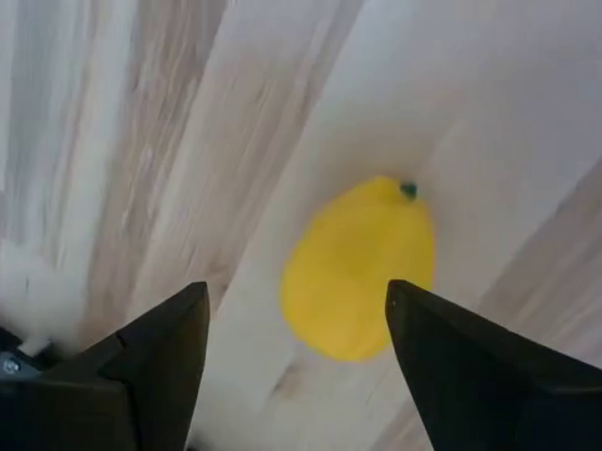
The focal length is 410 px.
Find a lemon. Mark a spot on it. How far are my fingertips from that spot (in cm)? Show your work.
Where the fingertips would meet: at (297, 300), depth ≈ 11.0 cm
Lemon: at (358, 267), depth ≈ 15.0 cm
Ahead = object depth - fingertip depth = 15.0 - 11.0 = 4.0 cm
Right of the fingertips ≈ 2.6 cm
Down from the fingertips ≈ -0.5 cm
Straight-line distance = sqrt(ahead^2 + right^2 + down^2) = sqrt(4.0^2 + 2.6^2 + (-0.5)^2) = 4.8 cm
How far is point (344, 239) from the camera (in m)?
0.152
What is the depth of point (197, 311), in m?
0.091
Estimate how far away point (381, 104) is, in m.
0.140
